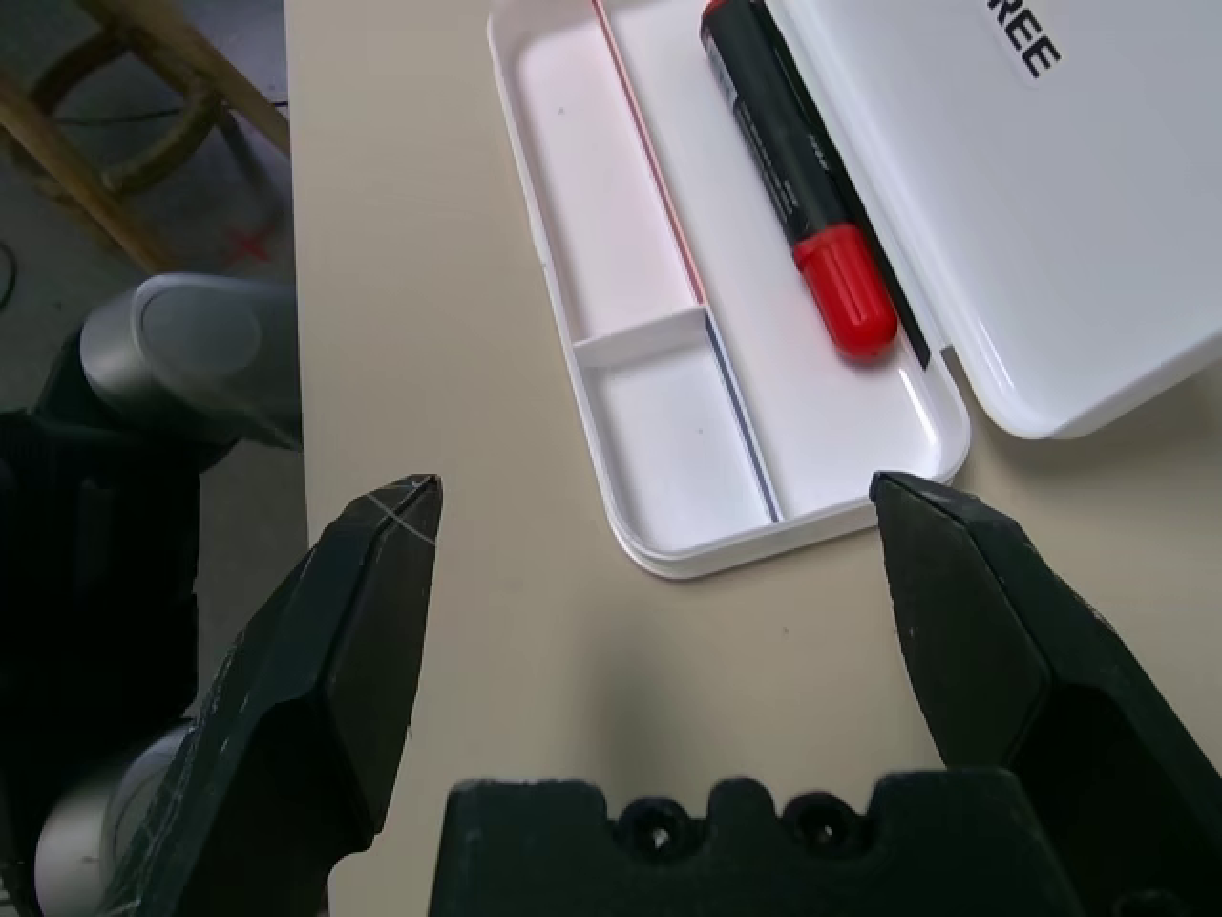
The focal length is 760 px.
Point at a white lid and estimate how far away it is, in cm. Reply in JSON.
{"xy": [1045, 205], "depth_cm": 15.5}
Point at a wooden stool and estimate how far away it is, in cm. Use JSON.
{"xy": [167, 33], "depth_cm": 93.1}
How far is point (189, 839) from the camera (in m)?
0.062
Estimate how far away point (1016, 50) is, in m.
0.159
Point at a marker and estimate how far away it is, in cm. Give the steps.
Location: (833, 258)
Edge pixels: (768, 189), (828, 164)
Apparent size = sqrt((828 - 768)^2 + (189 - 164)^2) = 65 px
Physical size: about 1.6 cm
Depth = focal length * physical size / apparent size = 760 * 1.6 / 65 = 18.7 cm
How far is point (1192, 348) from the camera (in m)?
0.128
